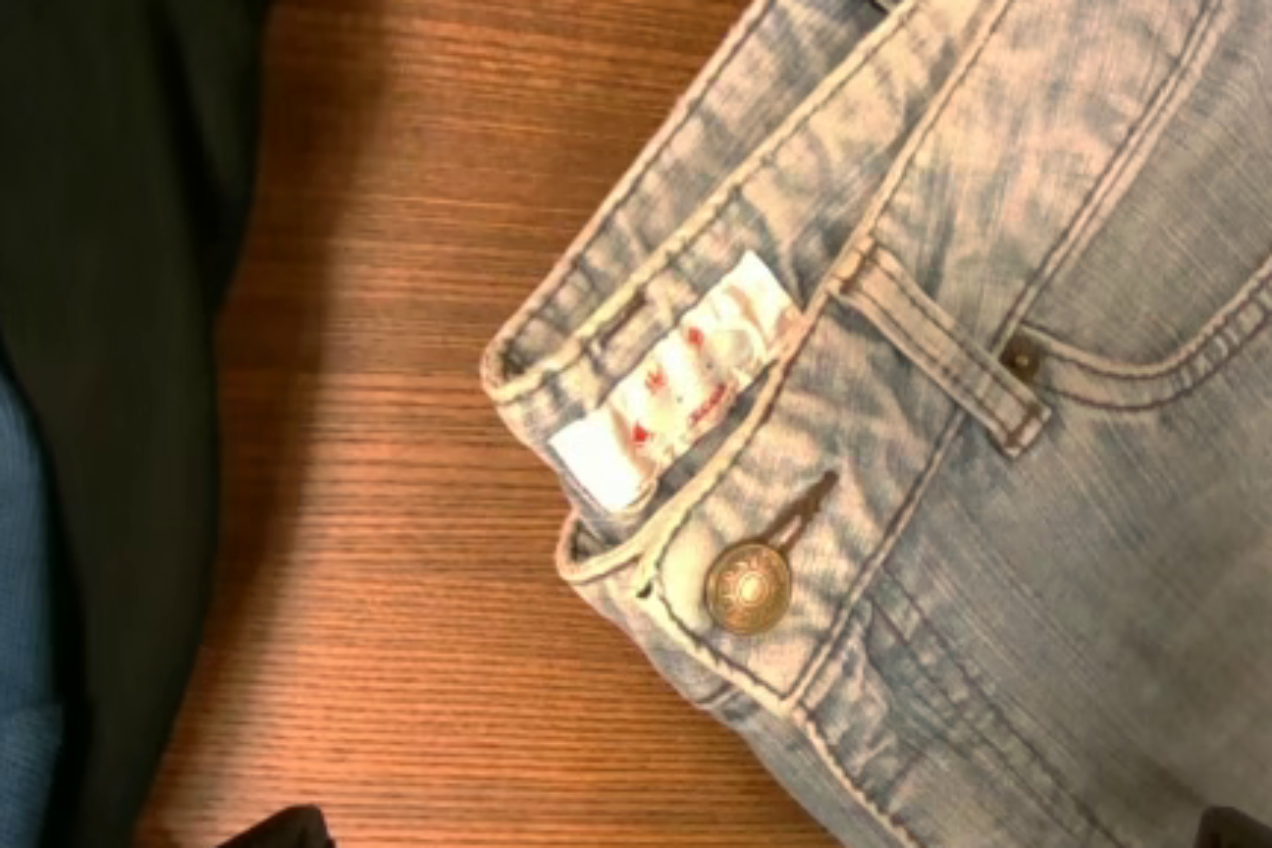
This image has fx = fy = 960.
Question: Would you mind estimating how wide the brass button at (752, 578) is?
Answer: 1.6 cm

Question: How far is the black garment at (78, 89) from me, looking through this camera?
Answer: 14.5 cm

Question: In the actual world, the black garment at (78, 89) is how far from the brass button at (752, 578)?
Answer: 13.4 cm

